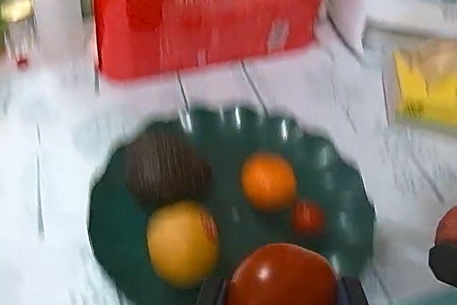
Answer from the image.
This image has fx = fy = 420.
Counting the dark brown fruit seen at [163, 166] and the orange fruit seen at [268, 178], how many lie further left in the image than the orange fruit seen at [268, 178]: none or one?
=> one
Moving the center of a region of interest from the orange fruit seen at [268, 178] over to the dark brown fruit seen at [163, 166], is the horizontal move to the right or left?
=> left
